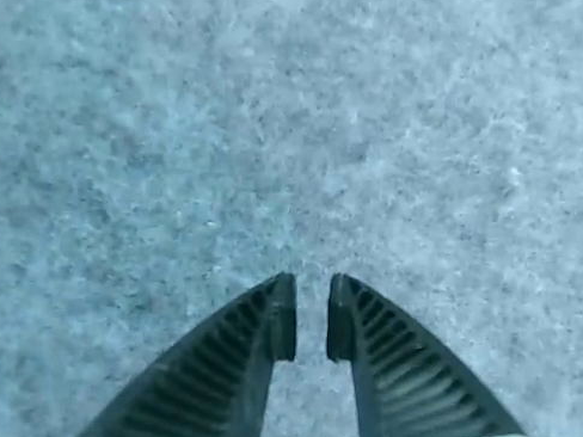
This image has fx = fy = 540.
1. Tell me the distance from the camera to point [575, 5].
A: 7 cm
B: 14 cm
C: 2 cm
D: 4 cm
B: 14 cm
2. Checking: how far is point [172, 65] from point [256, 245]?
A: 5 cm
B: 3 cm
C: 1 cm
A: 5 cm
3. What's the z-distance of point [172, 65] from the camera?
A: 10 cm
B: 22 cm
C: 14 cm
D: 6 cm
C: 14 cm
4. Hey, which is nearer the camera, point [225, 436] or point [271, 213]?
A: point [271, 213]
B: point [225, 436]
B: point [225, 436]
